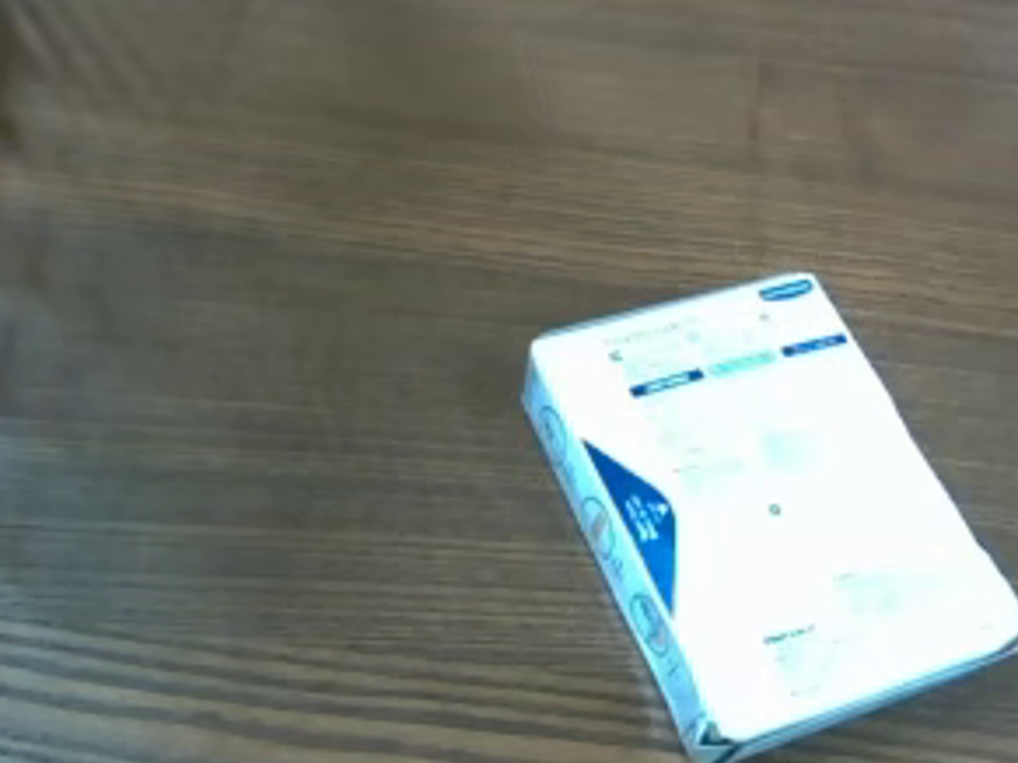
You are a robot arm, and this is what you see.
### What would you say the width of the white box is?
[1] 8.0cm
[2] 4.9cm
[1]

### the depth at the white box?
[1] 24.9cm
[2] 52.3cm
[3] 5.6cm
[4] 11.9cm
[1]

